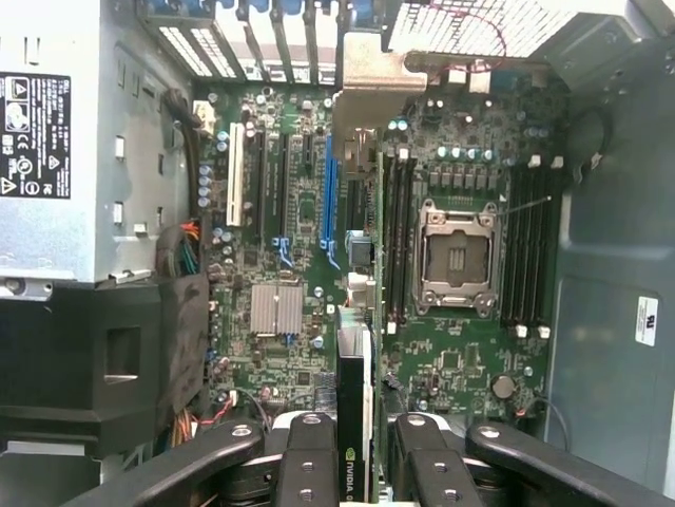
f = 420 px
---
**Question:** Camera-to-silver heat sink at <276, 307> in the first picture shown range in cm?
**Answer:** About 36.4 centimeters

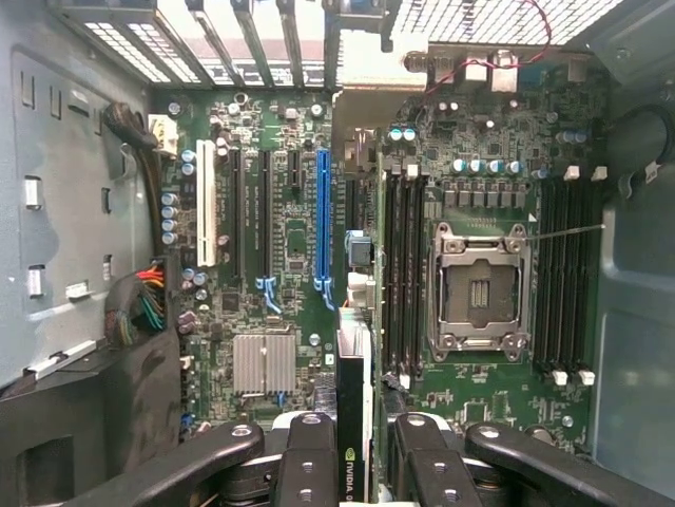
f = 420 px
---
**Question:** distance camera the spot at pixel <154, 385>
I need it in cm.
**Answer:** About 24.0 centimeters

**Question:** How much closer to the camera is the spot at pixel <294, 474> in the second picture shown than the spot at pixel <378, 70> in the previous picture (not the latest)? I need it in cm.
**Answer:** 2.8 centimeters

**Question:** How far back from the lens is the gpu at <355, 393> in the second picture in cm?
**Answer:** About 12.3 centimeters

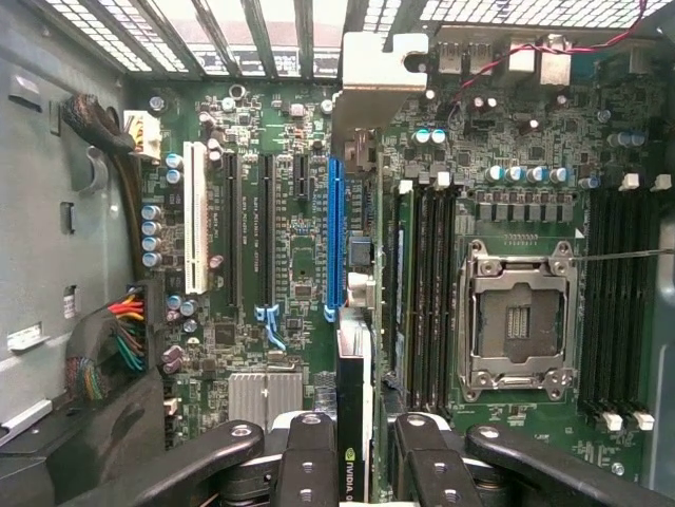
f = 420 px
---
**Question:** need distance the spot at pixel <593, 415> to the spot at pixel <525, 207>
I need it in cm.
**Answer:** About 13.7 centimeters

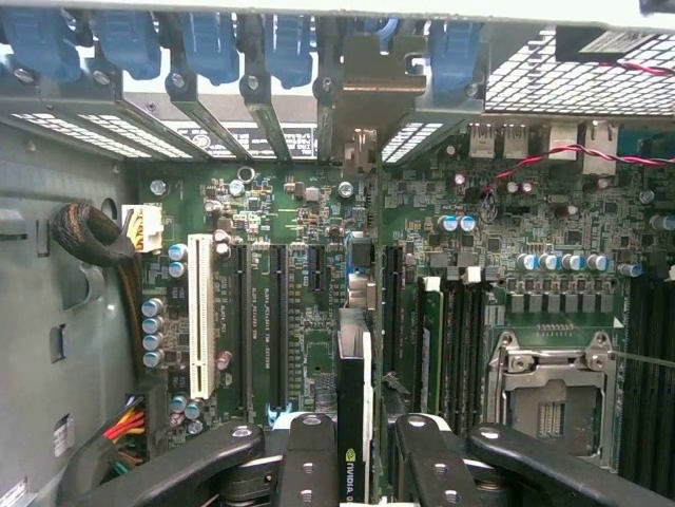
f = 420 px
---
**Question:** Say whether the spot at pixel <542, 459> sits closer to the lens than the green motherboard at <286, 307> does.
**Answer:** Yes

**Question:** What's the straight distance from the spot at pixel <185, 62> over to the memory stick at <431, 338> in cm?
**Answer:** About 16.4 centimeters

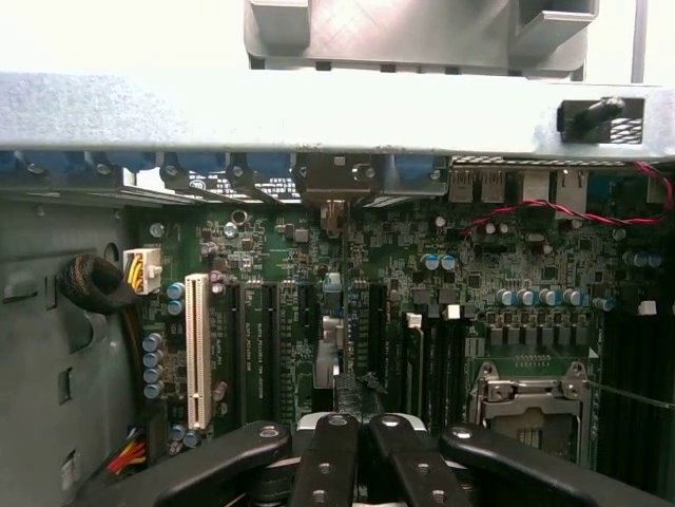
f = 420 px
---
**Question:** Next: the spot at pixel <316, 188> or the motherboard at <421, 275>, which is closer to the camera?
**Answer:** The spot at pixel <316, 188>

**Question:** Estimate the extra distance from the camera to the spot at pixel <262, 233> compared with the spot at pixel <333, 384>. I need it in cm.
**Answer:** About 7.4 centimeters

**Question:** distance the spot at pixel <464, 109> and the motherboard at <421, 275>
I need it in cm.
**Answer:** About 16.1 centimeters

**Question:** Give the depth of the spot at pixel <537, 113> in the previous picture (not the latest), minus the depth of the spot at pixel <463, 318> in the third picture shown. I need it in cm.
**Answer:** -6.4 centimeters

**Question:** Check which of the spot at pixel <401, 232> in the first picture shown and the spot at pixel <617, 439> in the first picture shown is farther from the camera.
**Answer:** The spot at pixel <401, 232> in the first picture shown

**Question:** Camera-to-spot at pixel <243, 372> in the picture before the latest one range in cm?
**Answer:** About 22.8 centimeters

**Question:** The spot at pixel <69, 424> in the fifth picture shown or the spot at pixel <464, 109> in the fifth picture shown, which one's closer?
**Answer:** The spot at pixel <464, 109> in the fifth picture shown

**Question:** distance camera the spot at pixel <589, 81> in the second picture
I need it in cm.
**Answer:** About 29.6 centimeters

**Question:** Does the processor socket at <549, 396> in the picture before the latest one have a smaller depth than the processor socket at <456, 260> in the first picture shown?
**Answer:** Yes

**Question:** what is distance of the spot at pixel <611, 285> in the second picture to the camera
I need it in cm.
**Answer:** About 29.7 centimeters

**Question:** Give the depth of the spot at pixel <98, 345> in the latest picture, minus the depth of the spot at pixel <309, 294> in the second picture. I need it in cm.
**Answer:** -9.6 centimeters

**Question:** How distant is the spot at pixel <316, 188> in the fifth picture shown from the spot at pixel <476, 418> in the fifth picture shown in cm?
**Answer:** About 19.1 centimeters

